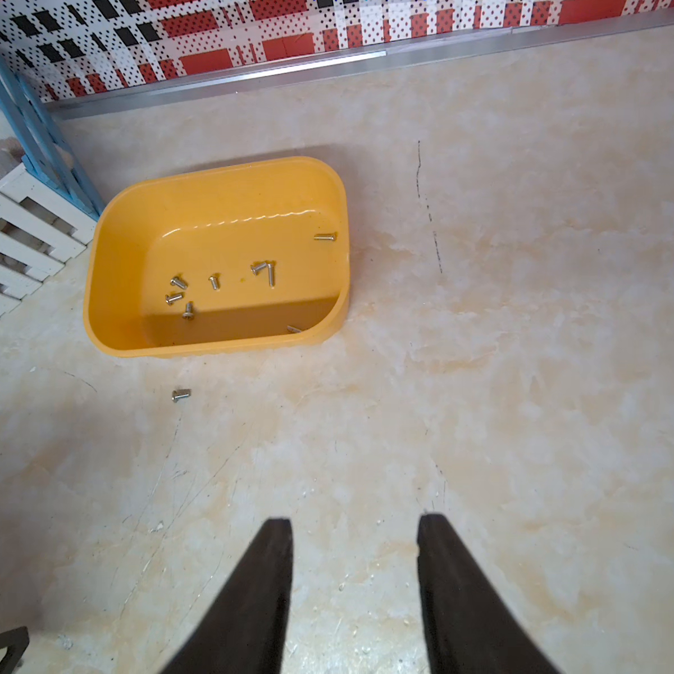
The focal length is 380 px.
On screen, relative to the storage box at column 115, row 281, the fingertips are lower.
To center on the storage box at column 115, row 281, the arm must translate left.
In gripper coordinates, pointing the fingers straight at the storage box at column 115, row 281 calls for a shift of 23.4 cm to the left and 3.7 cm down.
